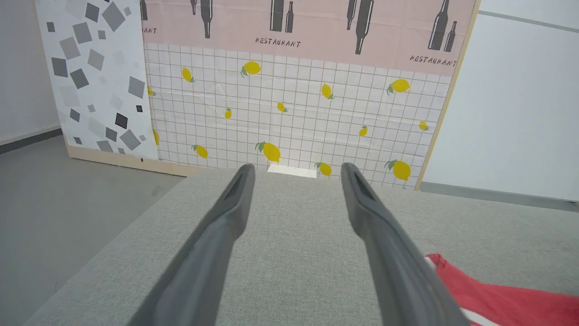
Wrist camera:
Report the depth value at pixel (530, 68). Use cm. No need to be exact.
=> Looks like 91 cm.
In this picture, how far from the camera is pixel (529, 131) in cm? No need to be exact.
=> 100 cm.
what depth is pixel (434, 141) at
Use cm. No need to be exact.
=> It's 90 cm away.
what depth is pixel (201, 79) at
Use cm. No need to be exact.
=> Roughly 93 cm.
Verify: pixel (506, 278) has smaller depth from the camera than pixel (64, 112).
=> yes
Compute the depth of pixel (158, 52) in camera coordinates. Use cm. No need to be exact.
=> Its depth is about 91 cm.
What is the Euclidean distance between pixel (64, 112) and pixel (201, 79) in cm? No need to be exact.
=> It's about 81 cm.
